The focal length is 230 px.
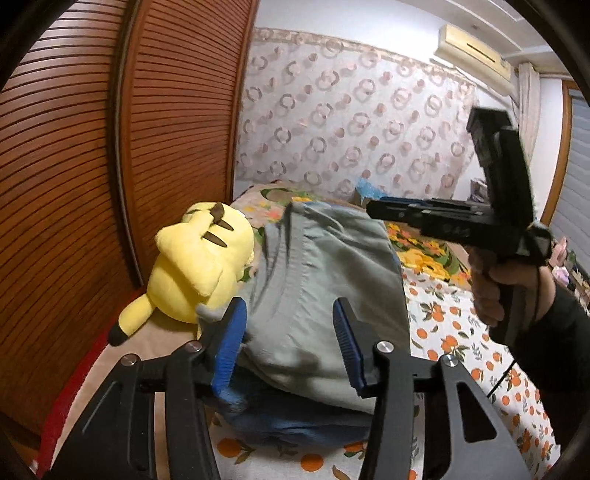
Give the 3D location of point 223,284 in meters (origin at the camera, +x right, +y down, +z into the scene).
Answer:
(-0.154, 0.081, 0.515)

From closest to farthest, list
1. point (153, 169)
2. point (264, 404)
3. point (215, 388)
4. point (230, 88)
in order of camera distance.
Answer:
point (215, 388)
point (264, 404)
point (153, 169)
point (230, 88)

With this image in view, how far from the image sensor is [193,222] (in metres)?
0.535

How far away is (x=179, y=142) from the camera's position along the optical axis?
0.647m

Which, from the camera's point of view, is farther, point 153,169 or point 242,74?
point 242,74

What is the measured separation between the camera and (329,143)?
1745 mm

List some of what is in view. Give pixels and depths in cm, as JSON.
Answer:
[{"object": "yellow plush", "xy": [199, 266], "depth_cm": 46.2}]

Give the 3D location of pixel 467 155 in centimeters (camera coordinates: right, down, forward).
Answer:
(164.2, -86.5, 148.8)

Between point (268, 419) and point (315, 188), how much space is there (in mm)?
1963

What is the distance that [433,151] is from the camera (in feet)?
5.182

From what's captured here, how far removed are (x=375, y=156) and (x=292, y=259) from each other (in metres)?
1.876

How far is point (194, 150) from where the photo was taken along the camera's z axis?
2.448 feet

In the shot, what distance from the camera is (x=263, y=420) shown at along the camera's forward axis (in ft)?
0.393

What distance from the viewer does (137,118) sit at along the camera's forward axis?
1.423 feet

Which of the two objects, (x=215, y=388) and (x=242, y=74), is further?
(x=242, y=74)

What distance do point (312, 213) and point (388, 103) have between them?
1.891 m

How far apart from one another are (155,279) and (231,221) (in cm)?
27.6

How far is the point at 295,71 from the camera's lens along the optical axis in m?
1.481
